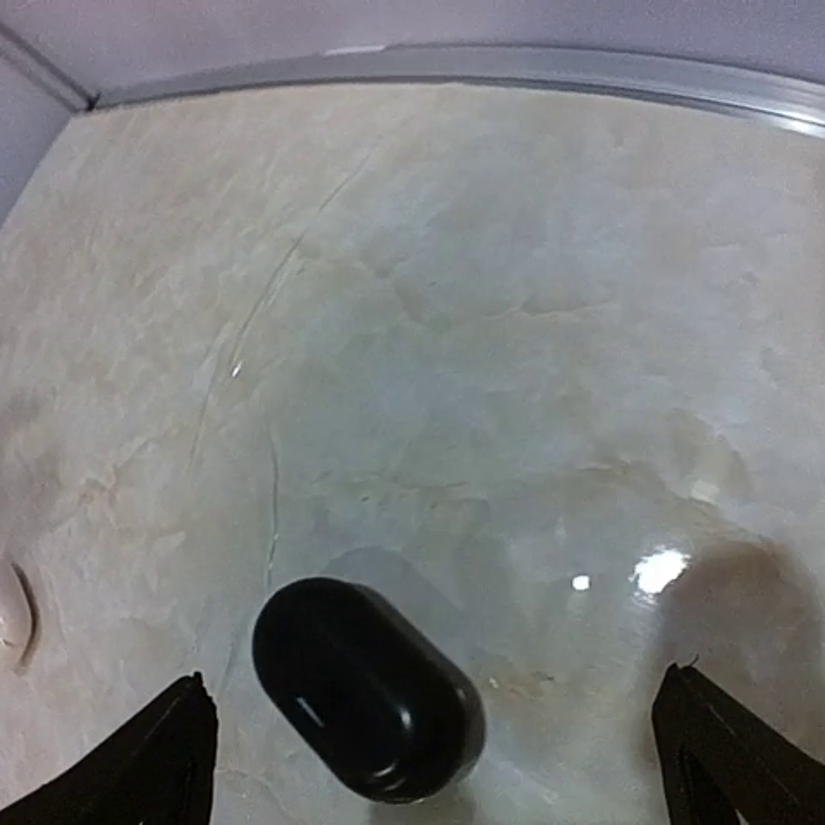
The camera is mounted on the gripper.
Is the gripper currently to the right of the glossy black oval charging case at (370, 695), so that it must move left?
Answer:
Yes.
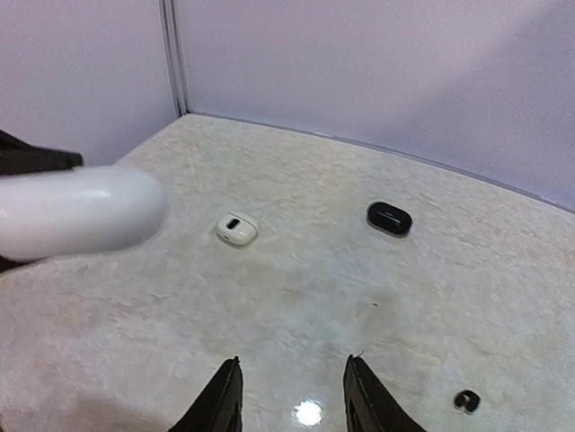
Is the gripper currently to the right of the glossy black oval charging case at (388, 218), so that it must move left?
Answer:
No.
